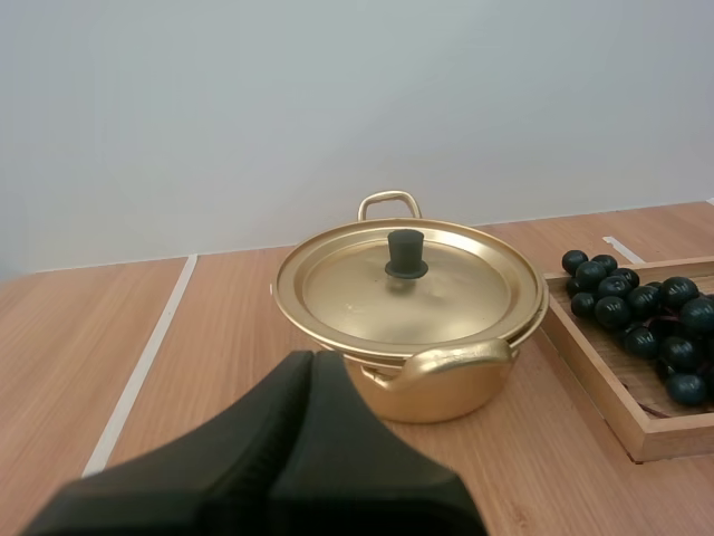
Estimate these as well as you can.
Estimate the camera's range to the pot @ <447, 391>. Spell it out.
Twenty-four centimetres.
How far back from the lens is the spot at pixel <18, 201>? Spell it out.
Forty-four centimetres.
what's the real distance the pot @ <447, 391> to the spot at pixel <18, 201>
Spell it out.
Forty-seven centimetres.
What's the depth to the spot at pixel <588, 276>? Spell it out.
Thirty-three centimetres.
Which is nearer to us in this shot, the spot at pixel <116, 386> or the spot at pixel <457, 315>?
The spot at pixel <457, 315>.
Measure the spot at pixel <116, 386> to the spot at pixel <41, 351>, straight line. Spell it out.
Ten centimetres.
From this vantage point, how far off is the spot at pixel <41, 351>? Spell it out.
Thirty-six centimetres.
